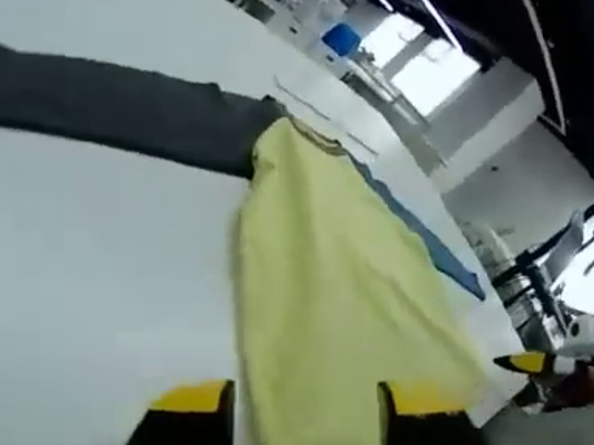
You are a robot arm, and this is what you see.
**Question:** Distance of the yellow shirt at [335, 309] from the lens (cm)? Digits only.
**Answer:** 24.5

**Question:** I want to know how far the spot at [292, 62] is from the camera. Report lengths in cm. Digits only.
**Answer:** 78.8

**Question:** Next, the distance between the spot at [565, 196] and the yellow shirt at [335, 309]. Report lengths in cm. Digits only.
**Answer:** 534.0

